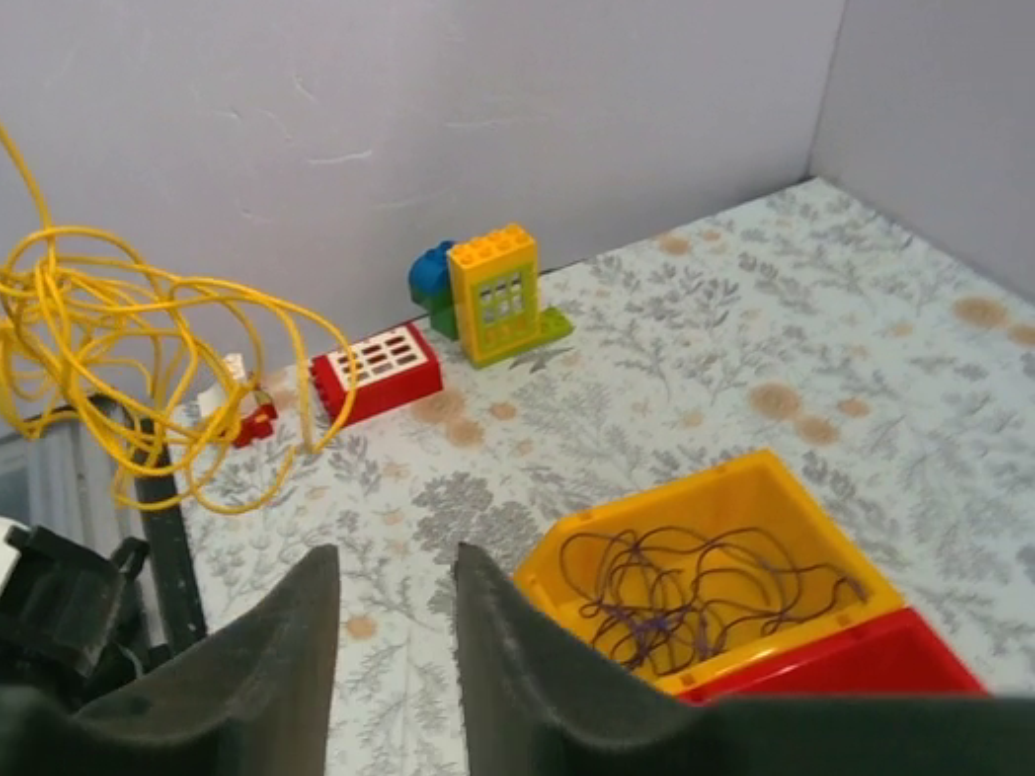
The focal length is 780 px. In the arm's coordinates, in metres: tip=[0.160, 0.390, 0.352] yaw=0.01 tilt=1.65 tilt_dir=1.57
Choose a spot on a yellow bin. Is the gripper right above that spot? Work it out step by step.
Yellow bin: pixel (751, 492)
Going straight down, the gripper lands: below the image
Offset right in the image ≈ 0.171 m
Offset up in the image ≈ 0.229 m
Image right, in the arm's axes = (cos(yaw), sin(yaw)) = (cos(0.01), sin(0.01)) = (1.000, 0.010)
Image up, in the arm's axes = (-sin(yaw), cos(yaw)) = (-0.010, 1.000)
Move = offset right × image right + offset up × image up = 0.171 × (1.000, 0.010) + 0.229 × (-0.010, 1.000) = (0.169, 0.231) m
Goal = tip + move = (0.160, 0.390) + (0.169, 0.231) = (0.329, 0.621) m
Distance to move = √(0.169² + 0.231²) = 0.286 m
Lined up (within 0.02 m)? 0.286 ≥ 0.02, so no
